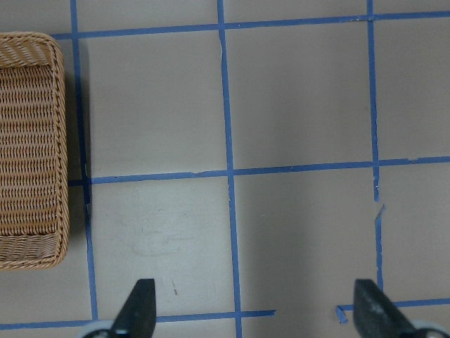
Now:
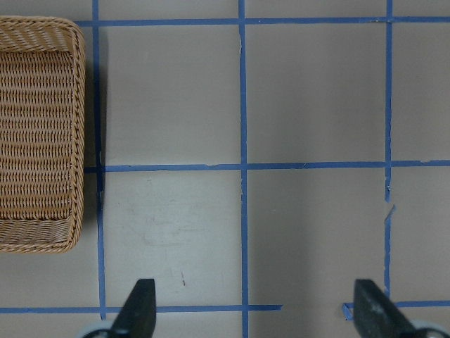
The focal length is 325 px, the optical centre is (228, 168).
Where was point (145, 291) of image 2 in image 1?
on the gripper
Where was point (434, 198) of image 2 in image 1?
[424, 196]
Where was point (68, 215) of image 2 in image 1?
[56, 229]
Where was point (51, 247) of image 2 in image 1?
[39, 262]
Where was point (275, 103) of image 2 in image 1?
[259, 108]
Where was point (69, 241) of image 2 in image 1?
[57, 255]
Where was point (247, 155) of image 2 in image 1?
[234, 161]
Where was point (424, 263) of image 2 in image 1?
[417, 262]
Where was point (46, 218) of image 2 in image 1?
[34, 233]
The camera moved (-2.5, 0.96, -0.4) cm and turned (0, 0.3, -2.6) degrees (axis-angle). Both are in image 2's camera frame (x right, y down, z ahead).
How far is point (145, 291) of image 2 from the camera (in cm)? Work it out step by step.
In image 1: it moves with the camera, so can't triangulate
Depth ~ 13.3 cm
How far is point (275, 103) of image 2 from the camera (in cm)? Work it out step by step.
In image 1: (259, 108)
Lens distortion: small
Without the rotation = (259, 108) rotated by (0, -0.3, 2.6) degrees = (260, 109)
Shift in x = 260 - 275 = -15 px
Pixels from centre = 260 - 228 = 32 px
Depth = (focal length * move right - pixels from centre * move ahead) / shift = (325 * (-2.5) - 32 * (-0.4)) / (-15) = (-812.5 - (-12.8)) / (-15) = -799.7 / (-15) = 53.3 cm
